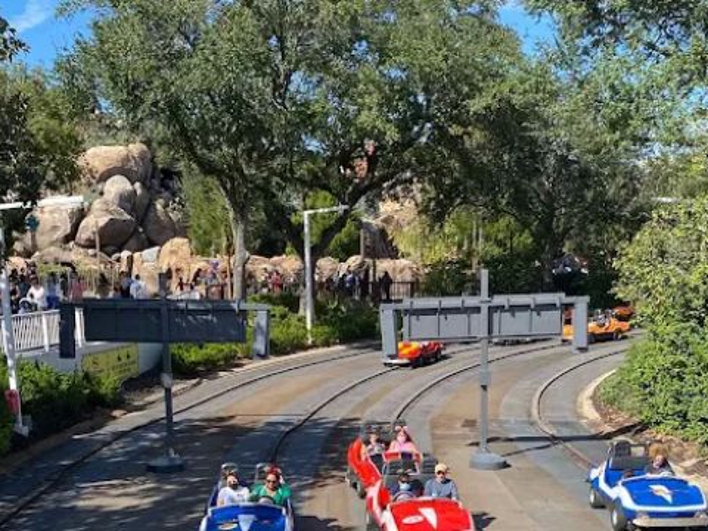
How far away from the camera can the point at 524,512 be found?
15779 mm

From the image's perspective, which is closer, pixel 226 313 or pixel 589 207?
pixel 226 313

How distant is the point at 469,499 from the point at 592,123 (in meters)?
11.8

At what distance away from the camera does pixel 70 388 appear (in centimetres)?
2378

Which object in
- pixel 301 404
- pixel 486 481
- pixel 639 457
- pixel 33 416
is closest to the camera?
pixel 639 457

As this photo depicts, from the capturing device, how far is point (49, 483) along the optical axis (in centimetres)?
1802

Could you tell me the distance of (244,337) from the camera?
1867 centimetres

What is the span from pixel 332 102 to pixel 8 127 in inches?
888

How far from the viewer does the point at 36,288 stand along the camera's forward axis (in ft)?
94.2

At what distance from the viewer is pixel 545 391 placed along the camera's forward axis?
30284 millimetres

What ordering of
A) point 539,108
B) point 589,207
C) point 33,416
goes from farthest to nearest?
point 589,207 → point 539,108 → point 33,416

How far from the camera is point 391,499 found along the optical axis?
1398cm

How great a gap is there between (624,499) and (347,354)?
24.9 m

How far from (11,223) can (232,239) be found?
4102 cm

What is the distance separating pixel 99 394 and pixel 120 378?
3.15 metres

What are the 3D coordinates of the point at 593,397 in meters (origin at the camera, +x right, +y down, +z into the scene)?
(7.66, 4.22, 28.63)

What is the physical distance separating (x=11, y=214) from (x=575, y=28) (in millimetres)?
15767

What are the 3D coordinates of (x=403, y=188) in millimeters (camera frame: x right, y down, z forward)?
(2562, -4021, 46299)

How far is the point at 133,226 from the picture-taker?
6319 cm

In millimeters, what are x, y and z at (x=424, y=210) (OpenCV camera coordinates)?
(3710, -2932, 47287)

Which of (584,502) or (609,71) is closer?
(584,502)

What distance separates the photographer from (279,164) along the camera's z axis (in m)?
37.2

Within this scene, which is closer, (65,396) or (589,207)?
(65,396)
